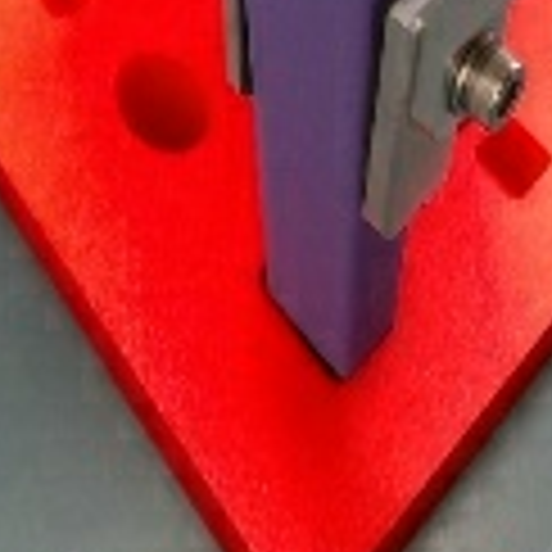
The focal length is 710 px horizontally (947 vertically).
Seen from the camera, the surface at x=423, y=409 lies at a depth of 19cm.
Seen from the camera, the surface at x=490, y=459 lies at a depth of 23cm.
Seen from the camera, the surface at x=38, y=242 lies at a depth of 23cm.
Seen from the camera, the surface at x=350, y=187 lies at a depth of 14cm.
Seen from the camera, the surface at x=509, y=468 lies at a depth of 23cm.
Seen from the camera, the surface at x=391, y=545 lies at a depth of 19cm.
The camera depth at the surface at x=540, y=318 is 20cm.
